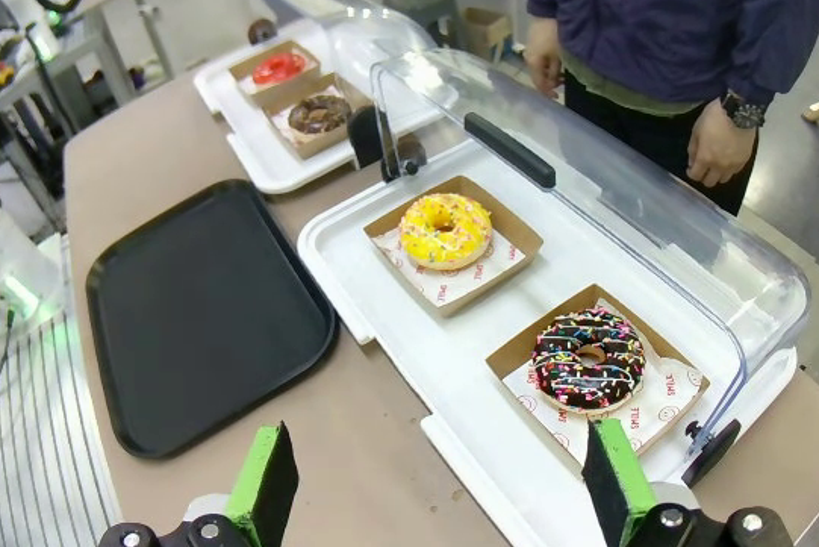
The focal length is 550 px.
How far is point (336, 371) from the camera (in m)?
0.540
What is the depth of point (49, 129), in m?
1.769
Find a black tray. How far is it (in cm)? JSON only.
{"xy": [209, 317], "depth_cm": 58.6}
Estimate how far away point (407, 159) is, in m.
0.657
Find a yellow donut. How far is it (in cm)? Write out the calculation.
Location: (445, 228)
Endpoints: (400, 231), (491, 231)
Size in pixels = 491 − 400 = 91 px
Actual size ≈ 9.4 cm
Distance from the camera = focal length × actual size ÷ size in pixels = 550 × 9.4 ÷ 91 = 56.8 cm
